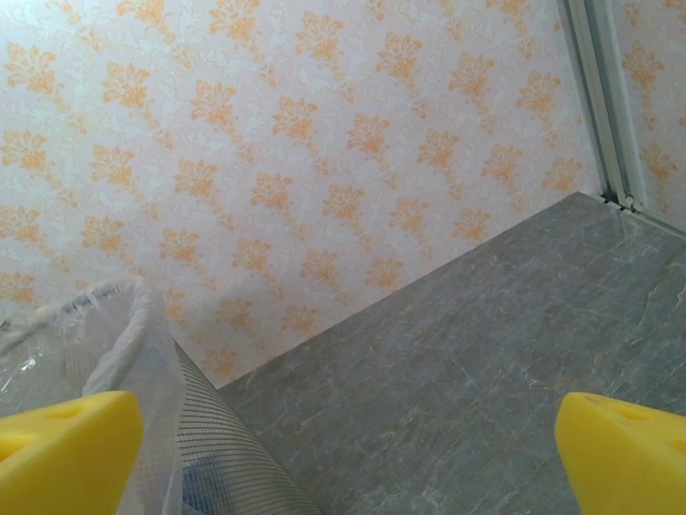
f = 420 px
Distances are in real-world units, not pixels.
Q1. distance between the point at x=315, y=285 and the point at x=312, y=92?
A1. The distance is about 26.1 cm.

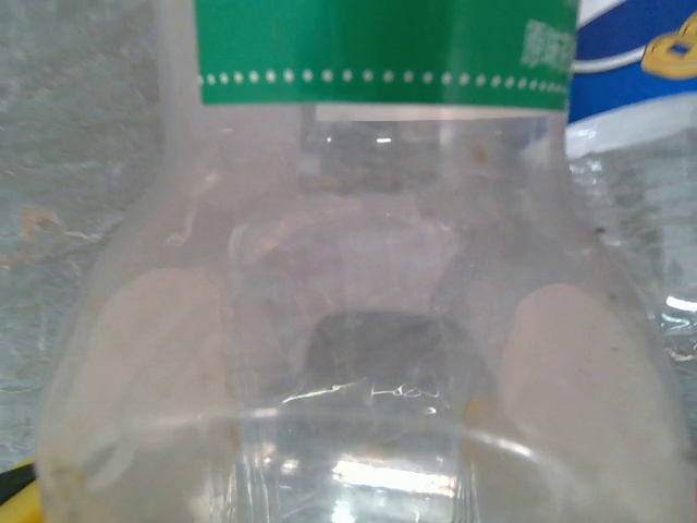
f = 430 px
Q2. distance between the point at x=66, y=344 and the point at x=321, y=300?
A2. The distance is about 11.9 cm.

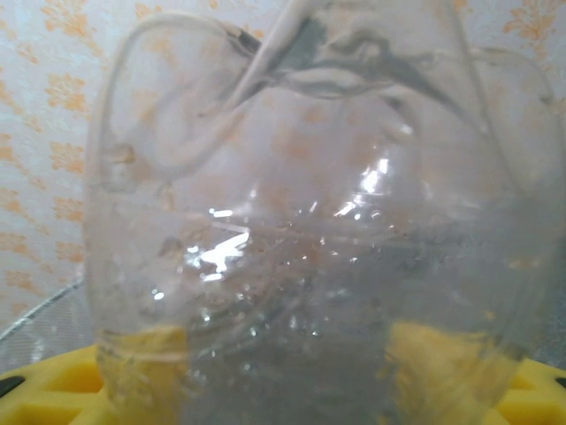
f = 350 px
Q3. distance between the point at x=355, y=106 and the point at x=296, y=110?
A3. The distance is about 3.9 cm.

